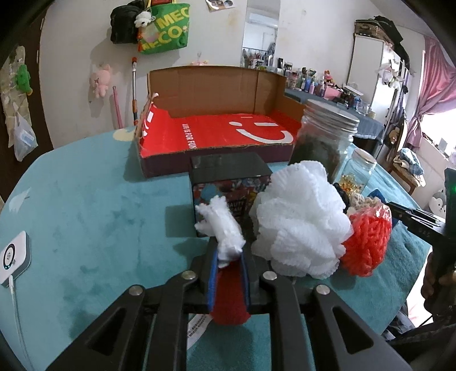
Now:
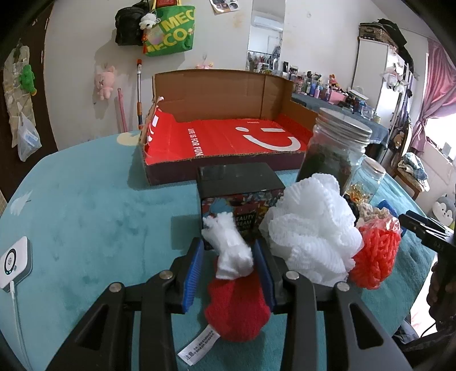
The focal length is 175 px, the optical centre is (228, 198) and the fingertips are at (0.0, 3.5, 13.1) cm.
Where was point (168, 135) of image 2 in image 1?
[162, 130]
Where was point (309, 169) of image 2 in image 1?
[298, 158]
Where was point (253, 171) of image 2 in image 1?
[242, 159]
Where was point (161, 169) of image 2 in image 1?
[156, 162]
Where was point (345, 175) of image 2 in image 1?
[333, 164]
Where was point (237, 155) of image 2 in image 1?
[229, 147]
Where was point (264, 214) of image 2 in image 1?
[254, 200]
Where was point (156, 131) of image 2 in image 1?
[151, 126]
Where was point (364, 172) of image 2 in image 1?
[355, 163]
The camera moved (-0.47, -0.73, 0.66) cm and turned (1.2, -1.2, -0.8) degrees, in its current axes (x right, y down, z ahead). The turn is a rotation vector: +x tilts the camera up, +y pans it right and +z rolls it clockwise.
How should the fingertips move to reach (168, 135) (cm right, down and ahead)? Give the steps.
Same point in image 1: (162, 130)
Lens distortion: too large to triangulate
Depth by eye ≈ 29.5 cm
Right of the camera ≈ -11.2 cm
Down from the camera ≈ -11.6 cm
From the fingertips = (right, down, depth) - fingertips = (-11.2, -11.6, 29.5) - (0.0, 3.5, 13.1) = (-11.2, -15.1, 16.4) cm
Between the fingers? no
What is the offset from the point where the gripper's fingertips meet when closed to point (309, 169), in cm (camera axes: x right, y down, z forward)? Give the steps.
Same point in image 1: (298, 158)
Lens distortion: small
With the camera's turn undone = (298, 158) rotated by (-1.2, 1.2, 0.8) degrees = (302, 163)
Disparity in x = 302 - 309 = -7 px, too small to triangulate
Depth by eye ≈ 15.6 cm
Right of the camera ≈ 8.0 cm
Down from the camera ≈ -2.8 cm
From the fingertips = (right, down, depth) - fingertips = (8.0, -2.8, 15.6) - (0.0, 3.5, 13.1) = (8.0, -6.3, 2.5) cm
Between the fingers? no
